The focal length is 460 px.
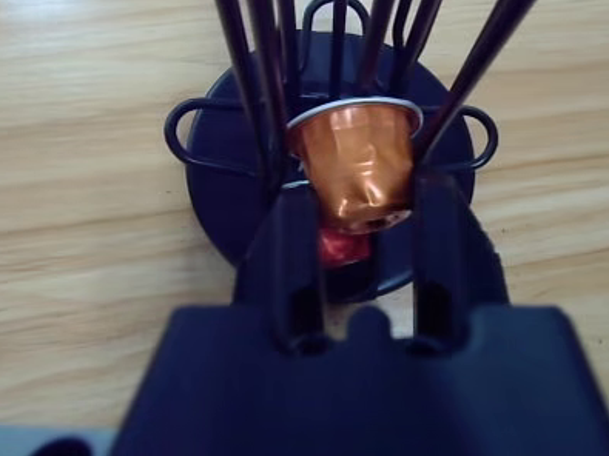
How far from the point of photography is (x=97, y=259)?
175 millimetres

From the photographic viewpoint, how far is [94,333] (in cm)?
16.9

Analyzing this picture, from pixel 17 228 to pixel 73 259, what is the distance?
0.076ft

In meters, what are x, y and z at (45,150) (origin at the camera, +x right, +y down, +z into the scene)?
(-0.096, -0.029, 0.184)

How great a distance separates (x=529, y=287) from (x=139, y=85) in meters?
0.172

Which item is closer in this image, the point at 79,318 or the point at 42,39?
the point at 79,318

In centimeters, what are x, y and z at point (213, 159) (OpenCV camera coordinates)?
(-3.2, -2.5, 16.9)

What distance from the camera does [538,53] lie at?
0.618ft

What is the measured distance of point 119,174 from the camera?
181 mm

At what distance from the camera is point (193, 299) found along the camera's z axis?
17.1 cm

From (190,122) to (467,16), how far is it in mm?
128

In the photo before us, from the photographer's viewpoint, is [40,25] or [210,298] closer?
[210,298]

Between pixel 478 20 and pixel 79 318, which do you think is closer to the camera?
pixel 79 318

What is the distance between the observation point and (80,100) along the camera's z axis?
0.187 m

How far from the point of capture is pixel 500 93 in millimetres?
185

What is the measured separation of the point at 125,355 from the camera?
16.8 cm

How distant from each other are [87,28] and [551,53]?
0.647 feet

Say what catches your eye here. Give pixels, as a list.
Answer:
- orange capsule (356,168)
- red capsule (341,250)
